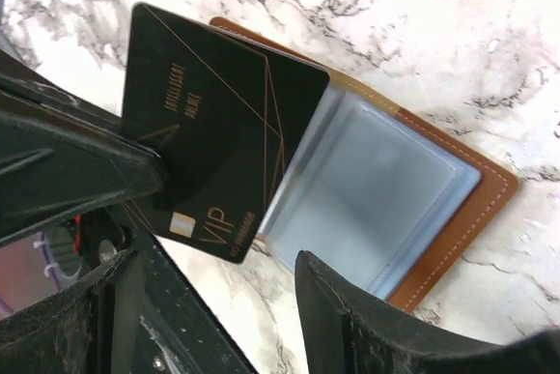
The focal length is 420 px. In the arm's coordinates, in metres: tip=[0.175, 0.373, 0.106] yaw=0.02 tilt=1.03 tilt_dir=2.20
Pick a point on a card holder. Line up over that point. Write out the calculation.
Card holder: at (435, 193)
Where the gripper would land: (240, 254)
Error right in the picture ≈ 0.047 m
Error up in the picture ≈ 0.021 m
Picture right, in the arm's axes = (cos(yaw), sin(yaw)) = (cos(0.02), sin(0.02)) = (1.000, 0.020)
Picture up, in the arm's axes = (-sin(yaw), cos(yaw)) = (-0.020, 1.000)
Move = error right × picture right + error up × picture up = 0.047 × (1.000, 0.020) + 0.021 × (-0.020, 1.000) = (0.047, 0.022) m
New position = tip + move = (0.175, 0.373) + (0.047, 0.022) = (0.222, 0.395) m
Distance to move = √(0.047² + 0.022²) = 0.052 m
Already lined up (within 0.02 m)? 0.052 ≥ 0.02, so no
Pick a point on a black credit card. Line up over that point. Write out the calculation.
Black credit card: at (222, 97)
Where the gripper would land: (240, 254)
Error right in the picture ≈ 0.021 m, ignoring height (the point only appears left of the landing spot because of the viewpoint)
Error up in the picture ≈ 0.053 m
Picture right, in the arm's axes = (cos(yaw), sin(yaw)) = (cos(0.02), sin(0.02)) = (1.000, 0.020)
Picture up, in the arm's axes = (-sin(yaw), cos(yaw)) = (-0.020, 1.000)
Move = error right × picture right + error up × picture up = 0.021 × (1.000, 0.020) + 0.053 × (-0.020, 1.000) = (0.020, 0.053) m
New position = tip + move = (0.175, 0.373) + (0.020, 0.053) = (0.195, 0.426) m
Distance to move = √(0.020² + 0.053²) = 0.057 m
Already lined up (within 0.02 m)? 0.057 ≥ 0.02, so no
